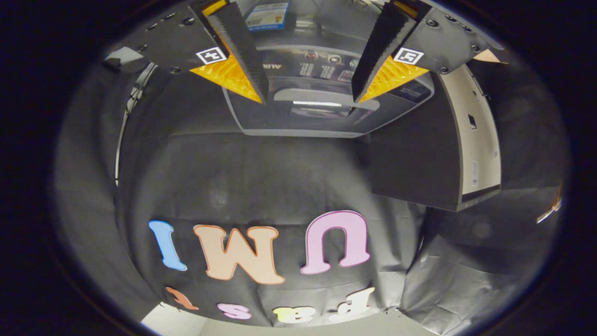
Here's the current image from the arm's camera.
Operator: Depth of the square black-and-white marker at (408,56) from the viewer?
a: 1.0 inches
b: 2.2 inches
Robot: b: 2.2 inches
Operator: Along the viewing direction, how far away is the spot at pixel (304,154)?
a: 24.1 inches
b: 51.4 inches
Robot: a: 24.1 inches
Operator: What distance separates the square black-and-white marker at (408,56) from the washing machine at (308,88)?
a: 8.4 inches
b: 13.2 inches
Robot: a: 8.4 inches
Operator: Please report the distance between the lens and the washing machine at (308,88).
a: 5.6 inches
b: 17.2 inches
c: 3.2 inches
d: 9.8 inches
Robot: d: 9.8 inches
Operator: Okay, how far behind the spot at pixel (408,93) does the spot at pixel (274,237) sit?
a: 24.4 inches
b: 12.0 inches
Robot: b: 12.0 inches
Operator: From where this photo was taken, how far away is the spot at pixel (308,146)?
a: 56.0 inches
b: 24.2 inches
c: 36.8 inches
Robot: b: 24.2 inches
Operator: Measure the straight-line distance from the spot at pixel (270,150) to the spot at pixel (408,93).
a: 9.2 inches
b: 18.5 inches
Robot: b: 18.5 inches
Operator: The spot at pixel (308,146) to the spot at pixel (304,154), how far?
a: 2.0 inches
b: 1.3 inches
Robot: b: 1.3 inches
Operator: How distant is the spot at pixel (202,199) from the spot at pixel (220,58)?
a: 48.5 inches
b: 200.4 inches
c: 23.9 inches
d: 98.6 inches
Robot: c: 23.9 inches
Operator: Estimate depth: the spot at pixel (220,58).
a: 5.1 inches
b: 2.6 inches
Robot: b: 2.6 inches
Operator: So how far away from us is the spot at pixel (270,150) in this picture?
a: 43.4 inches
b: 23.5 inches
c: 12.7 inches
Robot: b: 23.5 inches
